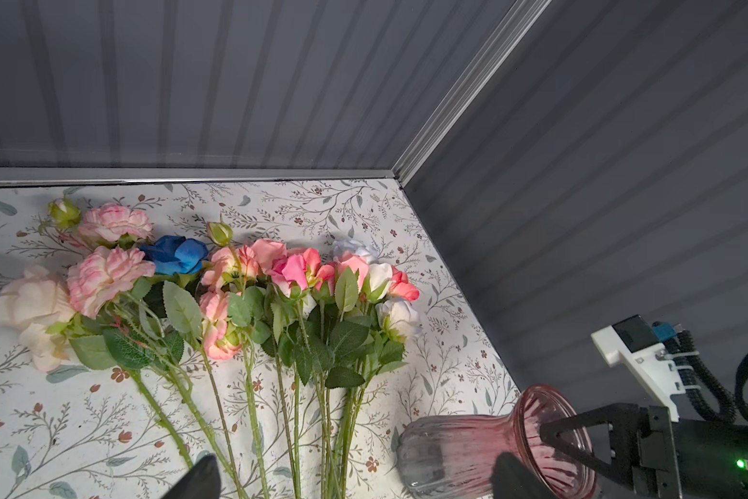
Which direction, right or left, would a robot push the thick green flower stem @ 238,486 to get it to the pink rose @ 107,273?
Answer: Left.
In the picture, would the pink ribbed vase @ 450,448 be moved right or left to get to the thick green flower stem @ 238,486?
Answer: Left.
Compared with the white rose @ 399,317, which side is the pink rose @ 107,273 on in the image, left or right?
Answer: Left.
